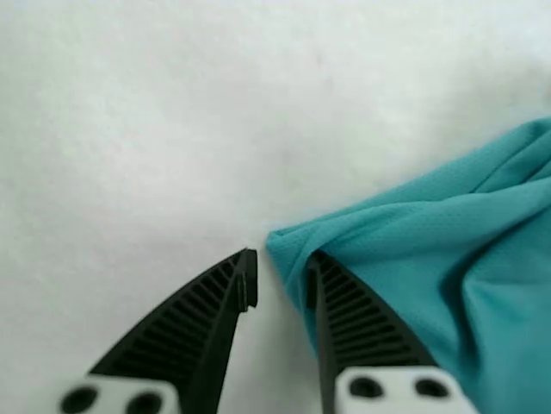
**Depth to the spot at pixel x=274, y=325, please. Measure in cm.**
14.5

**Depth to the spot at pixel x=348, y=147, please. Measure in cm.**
13.4

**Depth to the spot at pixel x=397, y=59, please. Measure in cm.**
13.0

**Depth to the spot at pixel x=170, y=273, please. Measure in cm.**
14.3

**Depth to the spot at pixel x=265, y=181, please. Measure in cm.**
13.7

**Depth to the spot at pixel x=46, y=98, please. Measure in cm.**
13.5

